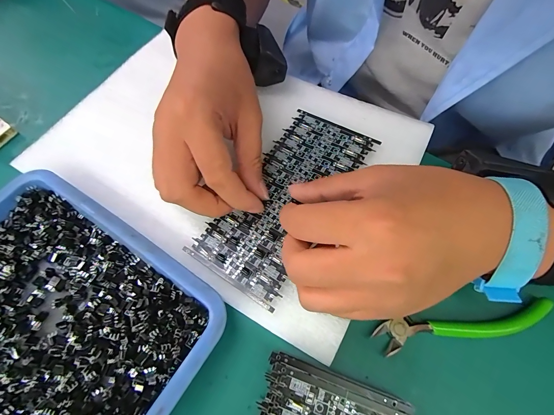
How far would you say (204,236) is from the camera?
0.747 ft

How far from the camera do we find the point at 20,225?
0.234 m

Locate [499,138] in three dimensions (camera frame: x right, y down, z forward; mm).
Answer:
(228, -71, 299)

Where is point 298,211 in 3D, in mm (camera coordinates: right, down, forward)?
(12, 3, 169)

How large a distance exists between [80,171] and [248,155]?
0.519 ft

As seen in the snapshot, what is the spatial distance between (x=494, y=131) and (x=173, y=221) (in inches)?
12.60

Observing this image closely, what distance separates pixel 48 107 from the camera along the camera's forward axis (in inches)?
12.18

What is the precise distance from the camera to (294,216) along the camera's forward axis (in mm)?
170

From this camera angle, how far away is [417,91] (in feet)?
1.035

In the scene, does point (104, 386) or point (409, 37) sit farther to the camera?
point (409, 37)

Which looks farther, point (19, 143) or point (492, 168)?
point (19, 143)

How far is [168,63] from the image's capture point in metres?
0.337

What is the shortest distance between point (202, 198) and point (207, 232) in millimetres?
37

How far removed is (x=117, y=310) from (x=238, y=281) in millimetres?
89

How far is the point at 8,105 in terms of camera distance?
31.2 cm

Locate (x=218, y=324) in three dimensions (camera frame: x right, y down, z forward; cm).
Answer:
(-3.8, 7.6, 18.8)

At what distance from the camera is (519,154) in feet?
1.224

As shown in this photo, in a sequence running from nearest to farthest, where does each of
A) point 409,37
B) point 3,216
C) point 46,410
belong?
point 46,410, point 3,216, point 409,37

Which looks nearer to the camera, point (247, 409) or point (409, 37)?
point (247, 409)

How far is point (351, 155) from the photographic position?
0.813 ft

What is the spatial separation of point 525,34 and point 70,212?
352mm

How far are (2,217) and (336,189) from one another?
0.265 m

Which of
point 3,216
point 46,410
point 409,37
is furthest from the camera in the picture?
point 409,37
